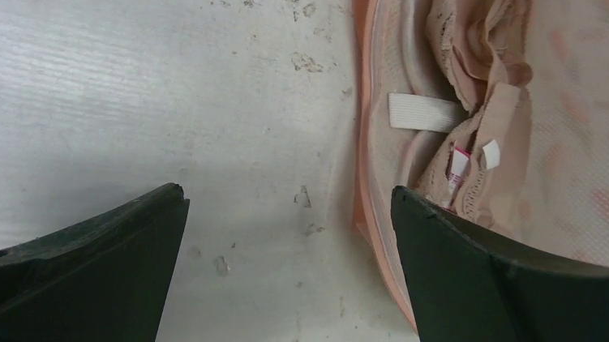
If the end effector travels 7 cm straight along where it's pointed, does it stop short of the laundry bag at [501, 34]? yes
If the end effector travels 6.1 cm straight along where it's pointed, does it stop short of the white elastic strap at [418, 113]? yes
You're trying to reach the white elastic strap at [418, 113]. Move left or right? Easy: right.
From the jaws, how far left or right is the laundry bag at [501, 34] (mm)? Maybe 143 mm to the right.
